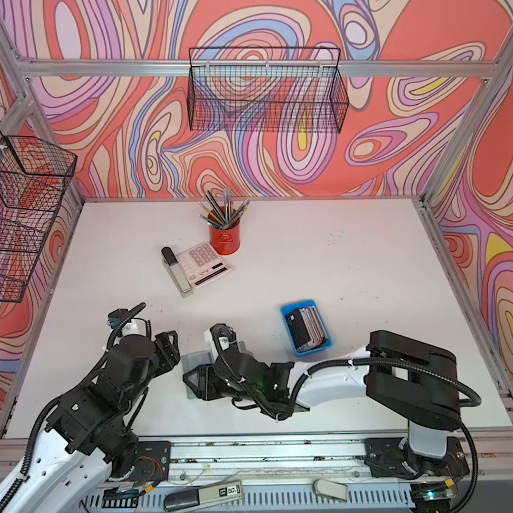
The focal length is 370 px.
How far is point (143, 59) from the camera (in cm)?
92.8
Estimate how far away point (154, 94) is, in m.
1.008
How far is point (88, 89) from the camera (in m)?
0.981
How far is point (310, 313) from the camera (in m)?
0.926
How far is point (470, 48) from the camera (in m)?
0.918
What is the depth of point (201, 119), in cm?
107.3
